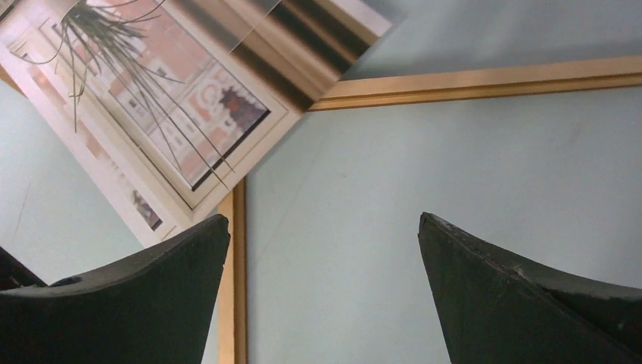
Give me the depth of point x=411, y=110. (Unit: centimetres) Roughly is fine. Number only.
30

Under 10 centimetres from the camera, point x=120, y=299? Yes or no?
yes

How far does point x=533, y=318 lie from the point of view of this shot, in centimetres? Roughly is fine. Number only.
7

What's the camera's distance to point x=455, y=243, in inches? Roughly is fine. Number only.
4

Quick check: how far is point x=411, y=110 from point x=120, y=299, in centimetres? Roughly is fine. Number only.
28

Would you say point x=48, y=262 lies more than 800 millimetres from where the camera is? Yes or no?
no

